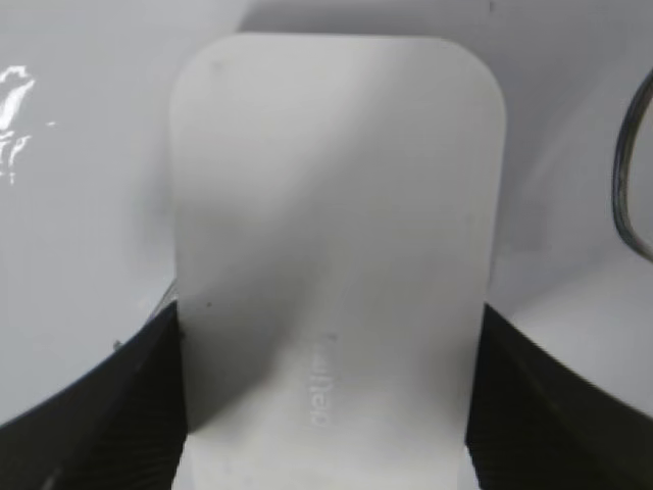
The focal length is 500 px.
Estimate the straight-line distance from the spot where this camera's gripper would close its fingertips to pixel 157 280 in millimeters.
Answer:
55

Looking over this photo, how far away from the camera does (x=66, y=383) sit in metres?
0.160

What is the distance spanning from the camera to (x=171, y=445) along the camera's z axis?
9.9 centimetres

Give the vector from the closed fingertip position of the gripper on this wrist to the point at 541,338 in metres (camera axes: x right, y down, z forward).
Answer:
(0.059, 0.005, 0.016)

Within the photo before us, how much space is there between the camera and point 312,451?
4.09 inches

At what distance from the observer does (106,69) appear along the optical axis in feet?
0.413

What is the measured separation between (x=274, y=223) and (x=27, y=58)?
0.086 m

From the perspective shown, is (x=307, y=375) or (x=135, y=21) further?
(x=135, y=21)

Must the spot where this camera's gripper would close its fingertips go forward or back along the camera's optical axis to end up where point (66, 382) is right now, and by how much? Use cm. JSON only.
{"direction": "forward", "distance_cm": 3.9}

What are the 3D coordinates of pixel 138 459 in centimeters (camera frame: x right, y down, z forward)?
(-3.1, 3.8, 8.3)

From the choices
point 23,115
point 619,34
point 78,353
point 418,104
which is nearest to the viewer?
point 418,104

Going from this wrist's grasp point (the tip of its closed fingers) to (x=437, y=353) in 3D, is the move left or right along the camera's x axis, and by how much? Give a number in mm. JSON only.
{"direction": "right", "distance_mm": 22}

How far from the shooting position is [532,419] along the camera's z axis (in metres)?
0.075

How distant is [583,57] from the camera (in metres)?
0.114

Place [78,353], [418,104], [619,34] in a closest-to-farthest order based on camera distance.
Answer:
1. [418,104]
2. [619,34]
3. [78,353]

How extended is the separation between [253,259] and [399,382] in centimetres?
3.8

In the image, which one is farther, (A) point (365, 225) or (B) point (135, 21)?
(B) point (135, 21)

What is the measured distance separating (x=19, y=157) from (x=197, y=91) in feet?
0.259

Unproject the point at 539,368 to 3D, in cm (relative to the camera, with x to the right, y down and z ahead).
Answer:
(3.5, 2.4, 8.5)

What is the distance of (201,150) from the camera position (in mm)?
89

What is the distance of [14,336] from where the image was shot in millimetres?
156

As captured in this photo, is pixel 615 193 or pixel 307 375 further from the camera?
pixel 615 193

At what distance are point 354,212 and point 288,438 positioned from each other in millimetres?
50

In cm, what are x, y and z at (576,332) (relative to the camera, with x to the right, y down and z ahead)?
(6.7, 2.9, 13.6)

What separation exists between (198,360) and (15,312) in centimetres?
8.6

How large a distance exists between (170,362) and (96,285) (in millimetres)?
63

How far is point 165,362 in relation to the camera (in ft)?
0.313
